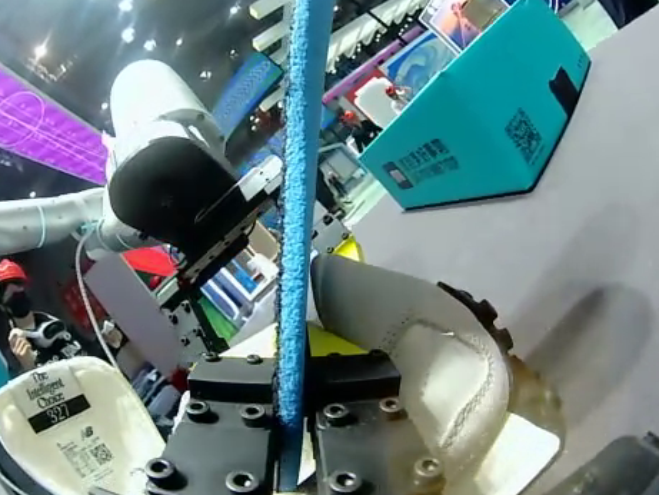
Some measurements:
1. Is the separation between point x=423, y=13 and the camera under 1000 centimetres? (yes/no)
yes
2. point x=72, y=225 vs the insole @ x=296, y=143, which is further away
point x=72, y=225
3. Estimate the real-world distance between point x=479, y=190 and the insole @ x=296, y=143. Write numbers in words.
thirty-two centimetres
